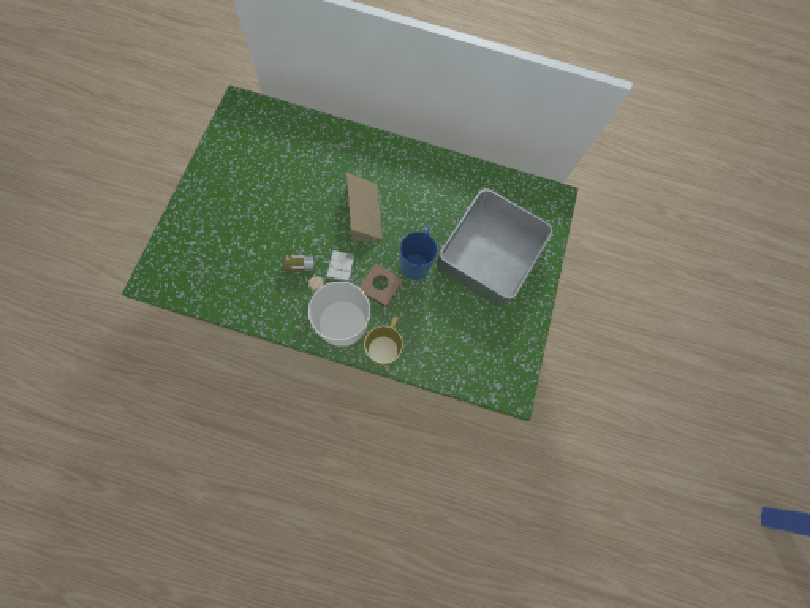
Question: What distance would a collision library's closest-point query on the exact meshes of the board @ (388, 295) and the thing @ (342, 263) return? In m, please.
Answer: 0.027

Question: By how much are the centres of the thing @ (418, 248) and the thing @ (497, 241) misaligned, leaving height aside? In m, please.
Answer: 0.172

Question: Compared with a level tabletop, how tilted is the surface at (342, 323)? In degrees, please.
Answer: 0

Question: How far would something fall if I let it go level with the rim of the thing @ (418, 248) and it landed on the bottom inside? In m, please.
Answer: 0.096

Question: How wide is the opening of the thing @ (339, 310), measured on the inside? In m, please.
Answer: 0.111

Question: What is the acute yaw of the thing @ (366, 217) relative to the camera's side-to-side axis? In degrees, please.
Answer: 84

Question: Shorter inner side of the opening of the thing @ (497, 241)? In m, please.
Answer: 0.171

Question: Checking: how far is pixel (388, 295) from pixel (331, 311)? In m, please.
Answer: 0.122

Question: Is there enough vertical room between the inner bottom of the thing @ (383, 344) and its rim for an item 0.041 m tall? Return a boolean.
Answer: True

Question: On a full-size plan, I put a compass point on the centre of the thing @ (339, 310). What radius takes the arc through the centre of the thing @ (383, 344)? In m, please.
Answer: 0.101

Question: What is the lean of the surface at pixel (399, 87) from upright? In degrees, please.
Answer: 0

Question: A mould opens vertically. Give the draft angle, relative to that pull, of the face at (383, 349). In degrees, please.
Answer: 90

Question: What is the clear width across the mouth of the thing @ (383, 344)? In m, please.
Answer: 0.070

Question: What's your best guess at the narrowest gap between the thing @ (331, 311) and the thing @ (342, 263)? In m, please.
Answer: 0.043

